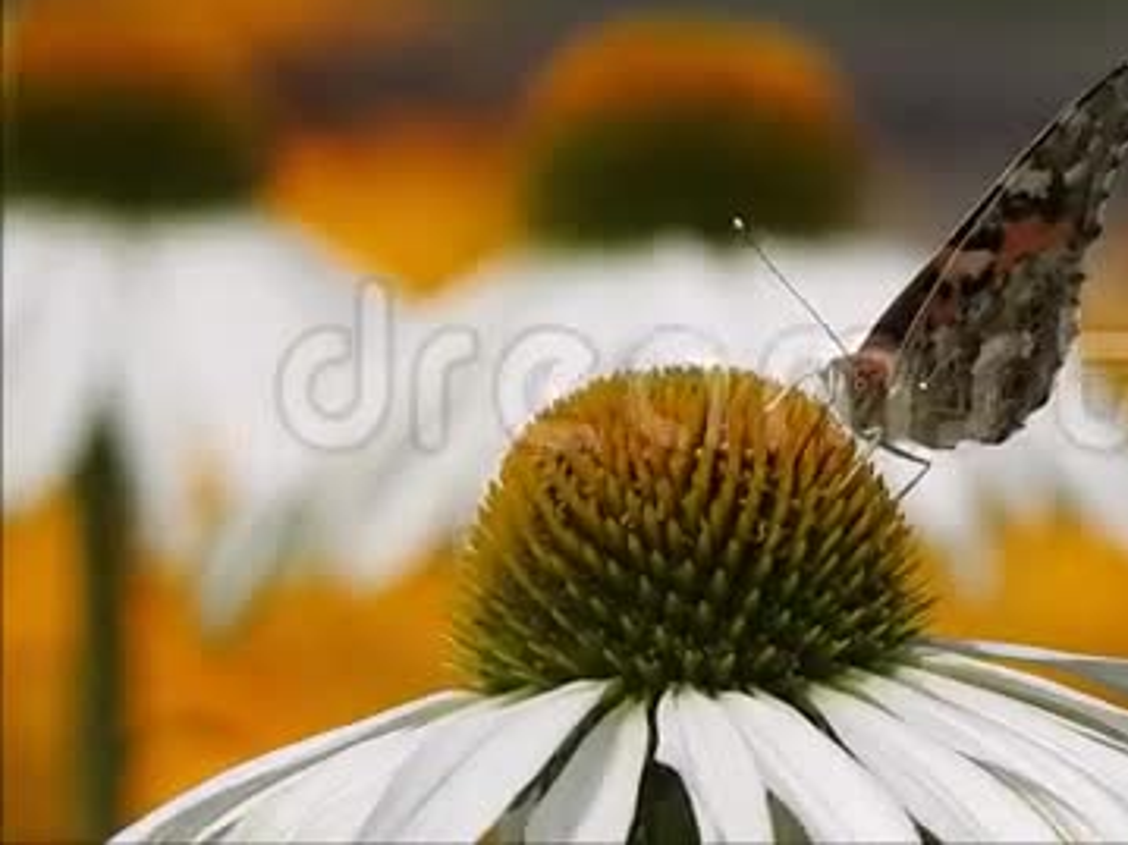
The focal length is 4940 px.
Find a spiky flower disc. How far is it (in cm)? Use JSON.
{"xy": [683, 545], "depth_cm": 36.0}
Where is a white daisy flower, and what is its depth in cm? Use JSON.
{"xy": [692, 325], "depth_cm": 50.7}
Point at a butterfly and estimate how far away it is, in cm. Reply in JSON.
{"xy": [994, 290], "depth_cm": 37.6}
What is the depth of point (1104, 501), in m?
0.511
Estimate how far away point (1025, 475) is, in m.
0.516
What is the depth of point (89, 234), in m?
0.531
